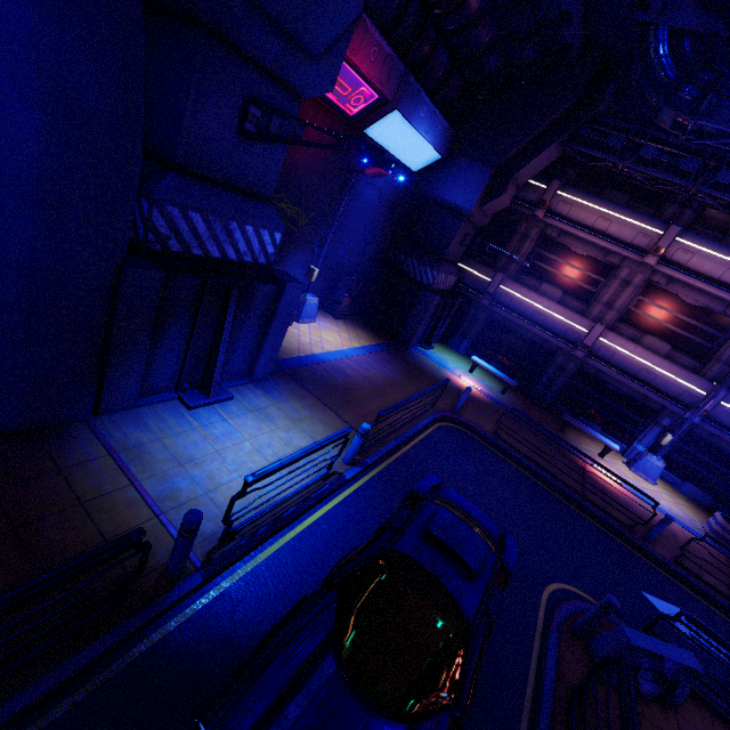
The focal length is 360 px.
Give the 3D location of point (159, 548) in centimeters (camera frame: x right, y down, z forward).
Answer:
(-279, 248, 495)

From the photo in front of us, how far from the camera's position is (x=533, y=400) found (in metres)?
18.8

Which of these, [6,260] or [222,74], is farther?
[222,74]

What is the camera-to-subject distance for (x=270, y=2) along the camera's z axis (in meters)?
5.30

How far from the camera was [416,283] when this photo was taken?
1697cm

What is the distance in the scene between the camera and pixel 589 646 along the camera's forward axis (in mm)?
6578

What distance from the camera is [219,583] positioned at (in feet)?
16.7

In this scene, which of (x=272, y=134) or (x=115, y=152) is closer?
(x=115, y=152)

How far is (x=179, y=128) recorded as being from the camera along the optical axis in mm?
5699

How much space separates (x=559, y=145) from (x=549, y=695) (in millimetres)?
17187

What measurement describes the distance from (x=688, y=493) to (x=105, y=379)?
22015 millimetres

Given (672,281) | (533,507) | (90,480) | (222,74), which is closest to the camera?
(90,480)

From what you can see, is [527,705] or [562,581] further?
[562,581]

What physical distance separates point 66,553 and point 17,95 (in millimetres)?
5101

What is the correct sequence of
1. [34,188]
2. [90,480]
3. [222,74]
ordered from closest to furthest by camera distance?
[34,188], [90,480], [222,74]

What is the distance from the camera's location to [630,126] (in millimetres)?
13148

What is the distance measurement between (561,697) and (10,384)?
9306 millimetres

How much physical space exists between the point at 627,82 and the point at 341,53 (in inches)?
521

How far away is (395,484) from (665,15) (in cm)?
1261

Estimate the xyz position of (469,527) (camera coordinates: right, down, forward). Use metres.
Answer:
(1.61, 2.51, 5.64)

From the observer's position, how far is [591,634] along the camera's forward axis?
694 cm

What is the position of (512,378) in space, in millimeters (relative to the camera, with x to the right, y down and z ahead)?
(7942, 705, 19625)

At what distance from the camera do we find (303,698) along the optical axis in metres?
3.42
